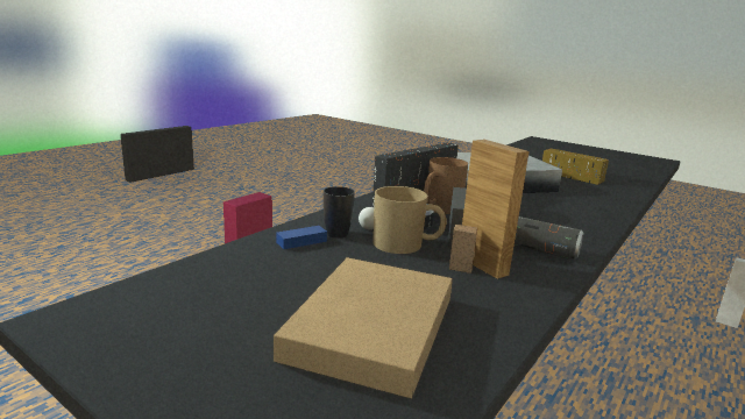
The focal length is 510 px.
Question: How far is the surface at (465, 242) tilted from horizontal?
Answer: 90 deg.

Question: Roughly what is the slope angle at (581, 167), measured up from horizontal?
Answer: 90 deg.

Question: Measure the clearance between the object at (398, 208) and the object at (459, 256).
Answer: 4 centimeters.

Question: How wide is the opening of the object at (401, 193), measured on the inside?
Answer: 9 centimeters.

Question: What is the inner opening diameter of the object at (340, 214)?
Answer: 5 centimeters.

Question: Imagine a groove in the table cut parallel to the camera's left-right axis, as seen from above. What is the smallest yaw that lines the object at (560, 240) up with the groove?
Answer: 29 deg.

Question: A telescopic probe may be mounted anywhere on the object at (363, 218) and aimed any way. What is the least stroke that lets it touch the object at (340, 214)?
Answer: 2 centimeters.

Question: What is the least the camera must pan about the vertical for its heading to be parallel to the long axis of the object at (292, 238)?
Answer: 57 deg.

